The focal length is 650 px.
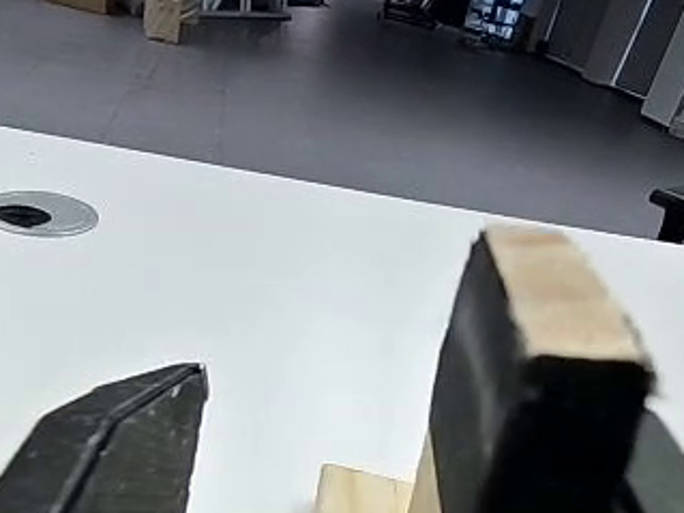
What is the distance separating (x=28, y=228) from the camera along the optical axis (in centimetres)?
32.8

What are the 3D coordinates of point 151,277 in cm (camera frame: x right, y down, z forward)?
(-8.9, 1.1, 30.8)

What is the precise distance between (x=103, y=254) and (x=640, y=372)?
298 millimetres

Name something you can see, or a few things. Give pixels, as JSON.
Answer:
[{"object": "short bar", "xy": [528, 411]}]

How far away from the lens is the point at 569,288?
2.63 inches

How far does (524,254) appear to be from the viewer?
73mm

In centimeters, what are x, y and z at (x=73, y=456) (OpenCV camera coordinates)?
(-2.7, 2.0, 6.5)

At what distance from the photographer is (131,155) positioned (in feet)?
1.435

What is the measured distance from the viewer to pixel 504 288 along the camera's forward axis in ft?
0.219

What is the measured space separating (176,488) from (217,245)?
10.66 inches

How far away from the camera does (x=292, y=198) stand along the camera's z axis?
1.393 ft

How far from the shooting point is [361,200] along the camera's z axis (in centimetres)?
44.7

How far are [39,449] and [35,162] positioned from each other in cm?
37.5

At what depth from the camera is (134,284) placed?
302mm
